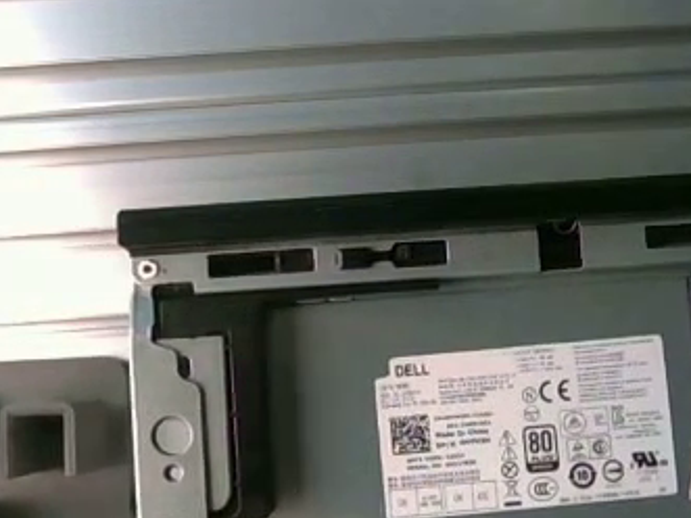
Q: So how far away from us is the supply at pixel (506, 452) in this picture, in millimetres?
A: 211 mm
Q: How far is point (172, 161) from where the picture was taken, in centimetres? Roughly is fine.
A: 39 cm
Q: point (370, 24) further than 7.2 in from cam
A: yes
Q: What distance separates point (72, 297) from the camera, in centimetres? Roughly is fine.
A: 38 cm
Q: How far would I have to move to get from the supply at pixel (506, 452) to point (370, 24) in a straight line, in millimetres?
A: 245 mm
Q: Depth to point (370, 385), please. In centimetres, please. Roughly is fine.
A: 21 cm
